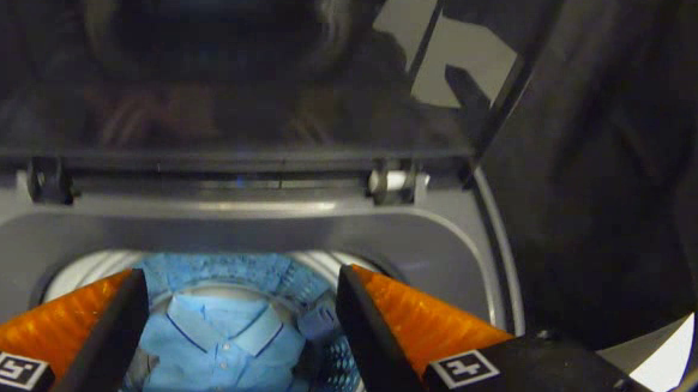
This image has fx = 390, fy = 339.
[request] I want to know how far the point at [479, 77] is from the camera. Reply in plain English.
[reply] Approximately 23.2 centimeters.
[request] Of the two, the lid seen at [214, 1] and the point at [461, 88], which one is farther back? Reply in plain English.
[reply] The more distant is the point at [461, 88].
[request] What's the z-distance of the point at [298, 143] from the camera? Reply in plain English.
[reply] About 24.2 centimeters from the camera.
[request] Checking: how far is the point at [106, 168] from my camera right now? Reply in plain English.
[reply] 22.0 centimeters or so.
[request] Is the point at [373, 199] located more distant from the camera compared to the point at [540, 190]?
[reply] no
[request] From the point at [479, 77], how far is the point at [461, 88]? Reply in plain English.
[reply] The distance is about 1.5 centimeters.
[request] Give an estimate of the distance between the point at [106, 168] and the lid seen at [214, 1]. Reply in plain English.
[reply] Close to 14.9 centimeters.
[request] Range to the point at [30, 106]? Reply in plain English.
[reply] Estimated at 16.0 centimeters.
